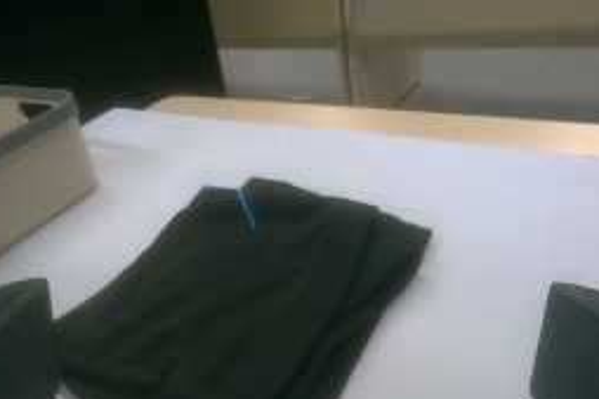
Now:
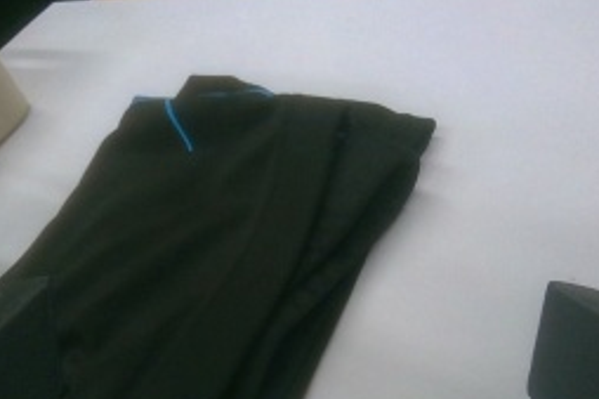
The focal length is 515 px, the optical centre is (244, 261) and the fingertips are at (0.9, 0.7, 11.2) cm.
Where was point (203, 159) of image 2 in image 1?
[264, 233]
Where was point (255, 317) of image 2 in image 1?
[313, 333]
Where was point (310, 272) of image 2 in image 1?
[347, 313]
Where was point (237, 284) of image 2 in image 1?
[298, 312]
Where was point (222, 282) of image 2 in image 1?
[287, 310]
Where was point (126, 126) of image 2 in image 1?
[197, 205]
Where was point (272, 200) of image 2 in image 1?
[322, 264]
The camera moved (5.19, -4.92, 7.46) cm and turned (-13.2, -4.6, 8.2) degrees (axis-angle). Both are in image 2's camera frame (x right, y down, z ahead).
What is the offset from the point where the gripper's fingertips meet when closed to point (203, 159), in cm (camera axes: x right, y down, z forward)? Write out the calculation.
In image 1: (264, 233)
Lens distortion: small
Without the rotation = (264, 233) rotated by (13.2, 4.6, -8.2) degrees = (294, 104)
Parallax in x = 294 - 203 = 91 px
Pixels from centre = 294 - 244 = 50 px
Depth = (focal length · move right - pixels from centre · move ahead) / parallax = (515 · 5.19 - 50 · 7.46) / 91 = (2672.85 - 373) / 91 = 2299.85 / 91 = 25.3 cm
Right of the camera = (x - centre x) · depth / focal length = (203 - 244) · 25.3 / 515 = -2.0 cm
Down from the camera = (y - centre y) · depth / focal length = (159 - 261) · 25.3 / 515 = -5.0 cm
Offset = (right, down, depth) - fingertips = (-2.0, -5.0, 25.3) - (0.9, 0.7, 11.2) = (-2.9, -5.7, 14.1) cm
Between the fingers? no
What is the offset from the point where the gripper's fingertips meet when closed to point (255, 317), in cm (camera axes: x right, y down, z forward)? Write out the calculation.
In image 1: (313, 333)
Lens distortion: small
Without the rotation = (313, 333) rotated by (13.2, 4.6, -8.2) degrees = (357, 201)
Parallax in y = 201 - 317 = -116 px
Pixels from centre = 201 - 261 = -60 px
Depth = (focal length · move down - pixels from centre · move ahead) / parallax = (515 · (-4.92) - (-60) · 7.46) / (-116) = (-2533.8 - (-447.6)) / (-116) = -2086.2 / (-116) = 18.0 cm
Right of the camera = (x - centre x) · depth / focal length = (255 - 244) · 18.0 / 515 = 0.4 cm
Down from the camera = (y - centre y) · depth / focal length = (317 - 261) · 18.0 / 515 = 2.0 cm
Offset = (right, down, depth) - fingertips = (0.4, 2.0, 18.0) - (0.9, 0.7, 11.2) = (-0.5, 1.3, 6.8) cm
Between the fingers? no
